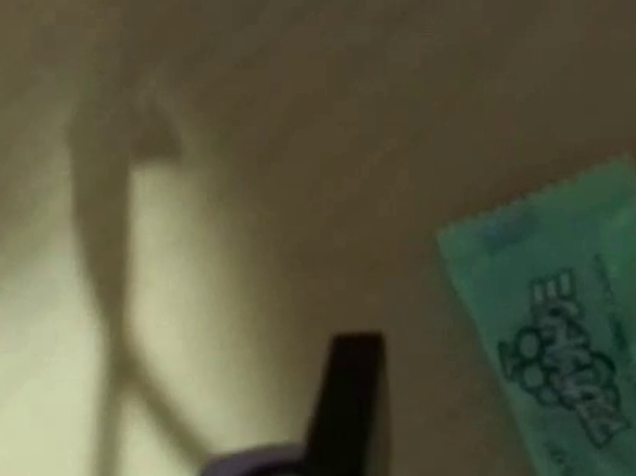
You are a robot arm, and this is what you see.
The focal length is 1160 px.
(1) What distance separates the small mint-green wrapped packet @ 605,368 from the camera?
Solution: 186 mm
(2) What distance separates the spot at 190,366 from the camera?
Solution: 221 mm
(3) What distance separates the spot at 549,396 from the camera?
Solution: 191 mm
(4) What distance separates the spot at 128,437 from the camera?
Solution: 227 mm
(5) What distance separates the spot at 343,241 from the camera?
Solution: 208 mm
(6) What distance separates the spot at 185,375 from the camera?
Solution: 222 mm
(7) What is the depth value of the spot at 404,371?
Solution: 203 mm
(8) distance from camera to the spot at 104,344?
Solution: 229 mm
